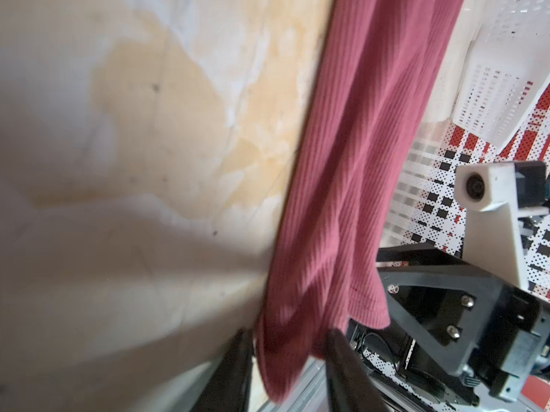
Estimate the distance between the camera and the point at column 429, row 281. -> 15.6 cm
If I'm looking through this camera, how far away is the point at column 60, row 130? -> 3.5 cm
Say which is more distant from the camera: the point at column 522, row 347 or the point at column 219, row 241. -> the point at column 522, row 347
How much further away from here is the point at column 334, row 163 than the point at column 184, row 289? -> 2.1 cm
what is distance of the point at column 33, row 26 to the camera -> 3.0 cm
